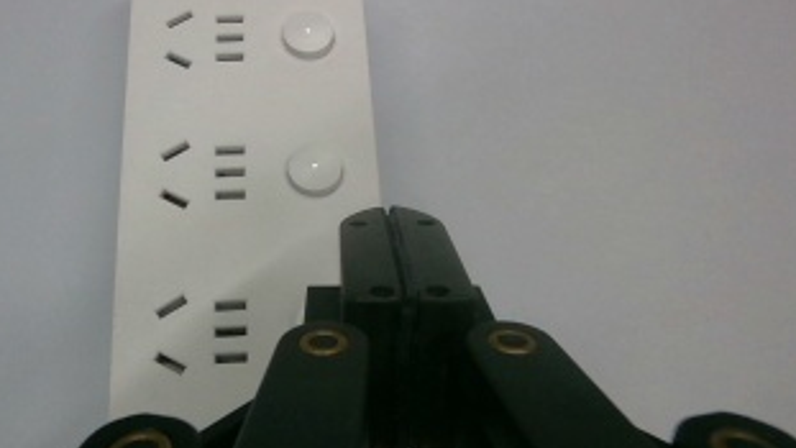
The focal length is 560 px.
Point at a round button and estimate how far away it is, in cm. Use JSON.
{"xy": [308, 32], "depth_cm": 16.0}
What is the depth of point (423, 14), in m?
0.203
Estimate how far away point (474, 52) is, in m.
0.199
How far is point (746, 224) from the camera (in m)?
0.183
